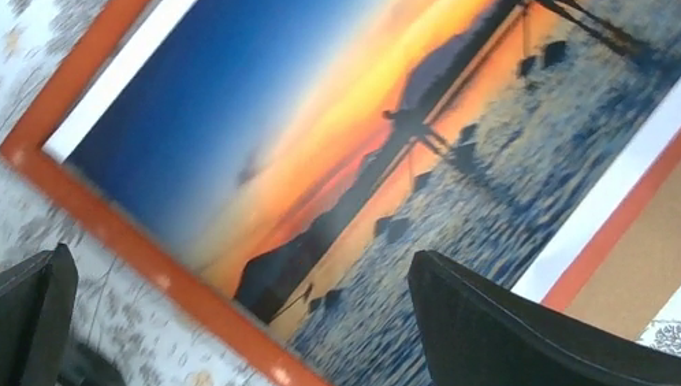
which of the spot at 559,330 and the spot at 71,173 does the camera see from farther away
The spot at 71,173 is the more distant one.

Of the spot at 290,273 and the spot at 512,375, is the latter farther from the camera? Yes or no?
No

what is distance of the spot at 525,143 to the camera
Round it.
Looks like 15 inches.

Any idea how far the spot at 71,173 is from the spot at 559,330? Round it.
Looks like 13 inches.

